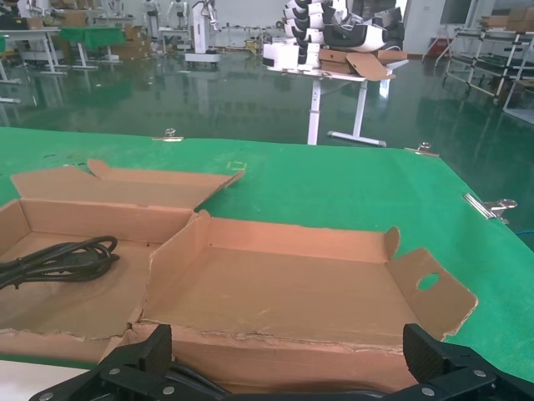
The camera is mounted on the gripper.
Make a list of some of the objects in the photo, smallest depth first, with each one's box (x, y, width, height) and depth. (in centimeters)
- white table: [0, 360, 86, 41]; 26.5 cm
- cardboard box: [124, 211, 353, 180]; 31.4 cm
- black power cable: [0, 236, 119, 54]; 35.3 cm
- cardboard box: [0, 160, 240, 202]; 40.2 cm
- metal binder clip: [464, 194, 54, 30]; 50.2 cm
- green table: [0, 128, 534, 253]; 56.6 cm
- metal binder clip: [405, 142, 34, 15]; 73.7 cm
- metal binder clip: [153, 128, 31, 14]; 77.3 cm
- cardboard box: [319, 49, 76, 32]; 146.6 cm
- white table: [267, 60, 141, 87]; 158.3 cm
- cardboard box: [481, 16, 28, 13]; 367.0 cm
- cardboard box: [26, 18, 17, 12]; 402.6 cm
- metal shelf rack: [443, 28, 91, 77]; 409.7 cm
- white table: [0, 28, 66, 53]; 410.0 cm
- cardboard box: [61, 10, 27, 17]; 438.2 cm
- white robot: [185, 0, 35, 65]; 439.4 cm
- white table: [159, 27, 32, 27]; 473.6 cm

